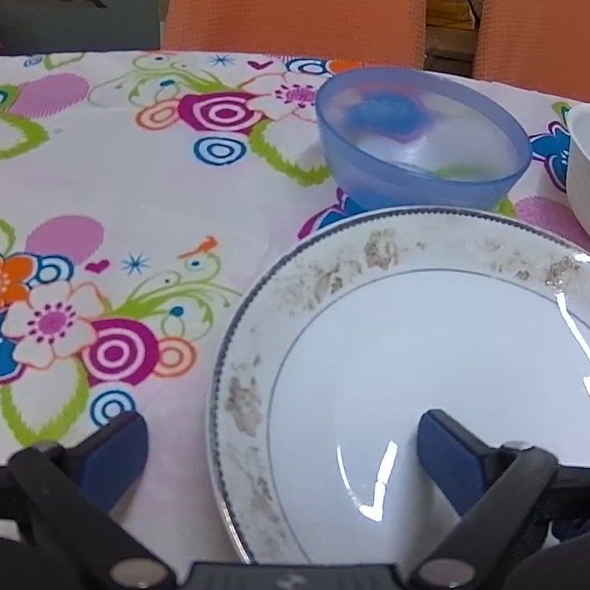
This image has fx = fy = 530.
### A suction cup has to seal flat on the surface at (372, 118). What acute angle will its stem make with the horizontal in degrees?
25

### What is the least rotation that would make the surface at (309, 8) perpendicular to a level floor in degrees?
16

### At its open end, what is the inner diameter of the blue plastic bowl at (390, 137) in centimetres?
9.1

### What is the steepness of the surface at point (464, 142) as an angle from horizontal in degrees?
52

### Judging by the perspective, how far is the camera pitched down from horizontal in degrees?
49

